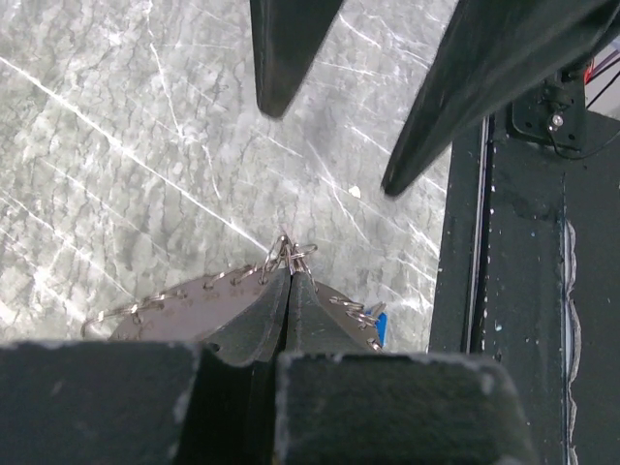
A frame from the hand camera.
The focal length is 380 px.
the surface at column 421, row 192-the surface at column 273, row 320 closer to camera = the surface at column 273, row 320
the surface at column 151, row 413-the surface at column 303, row 104 closer to camera = the surface at column 151, row 413
the surface at column 545, row 439-the surface at column 527, row 213 closer to camera = the surface at column 545, row 439
the surface at column 85, row 247 range from camera = 9.9 inches
the surface at column 421, row 192 / the surface at column 303, row 104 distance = 4.7 inches
the surface at column 85, row 247 distance from the surface at column 273, row 320 = 8.3 inches
